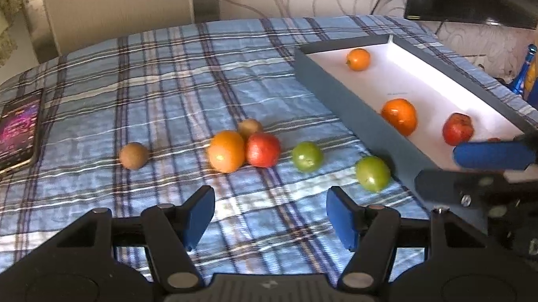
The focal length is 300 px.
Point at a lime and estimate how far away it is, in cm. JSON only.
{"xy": [372, 170], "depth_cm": 22.7}
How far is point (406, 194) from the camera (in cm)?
22.8
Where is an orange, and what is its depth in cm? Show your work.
Location: (226, 151)
Edges: (226, 130), (226, 172)
Apparent size = 172 - 130 = 42 px
Real size ≈ 3.6 cm
Distance from the camera = focal length × real size / apparent size = 300 × 3.6 / 42 = 25.7 cm
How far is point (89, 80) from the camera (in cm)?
35.8
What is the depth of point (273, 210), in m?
0.22
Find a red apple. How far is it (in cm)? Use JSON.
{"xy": [458, 129], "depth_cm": 25.0}
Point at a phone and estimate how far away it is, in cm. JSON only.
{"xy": [22, 126], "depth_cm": 27.4}
